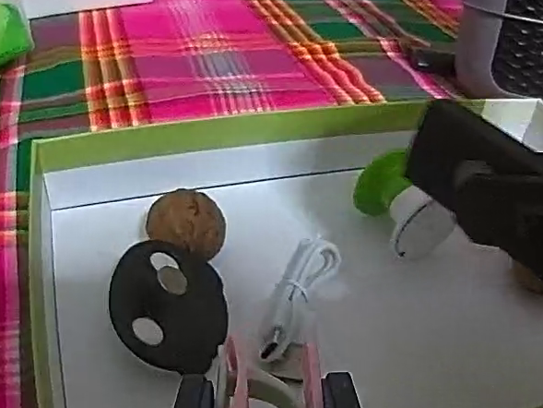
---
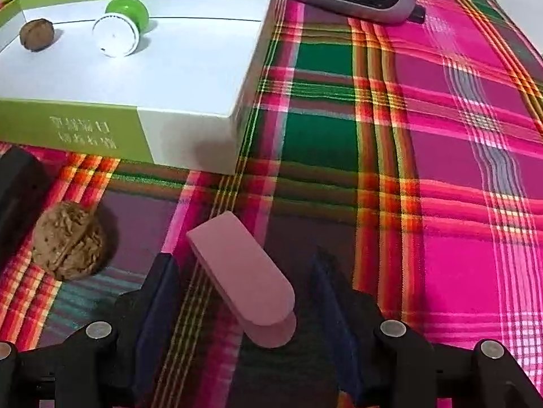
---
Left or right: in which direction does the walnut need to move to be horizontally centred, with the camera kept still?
right
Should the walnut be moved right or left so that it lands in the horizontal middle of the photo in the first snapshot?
right
